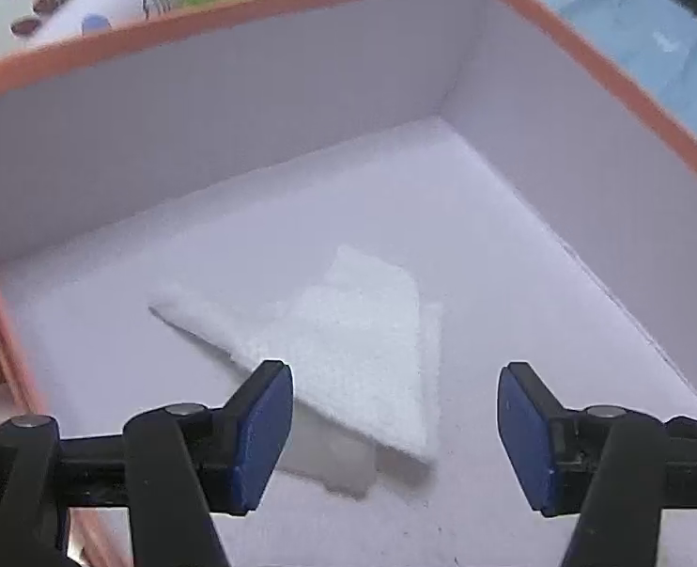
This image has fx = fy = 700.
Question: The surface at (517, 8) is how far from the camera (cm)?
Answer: Approximately 36.5 cm.

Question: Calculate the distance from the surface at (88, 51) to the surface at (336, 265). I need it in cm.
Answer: Somewhere around 16.7 cm.

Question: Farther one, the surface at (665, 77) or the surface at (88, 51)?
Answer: The surface at (665, 77), it's more distant.

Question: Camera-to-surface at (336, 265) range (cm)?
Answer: It's about 36.6 cm away.

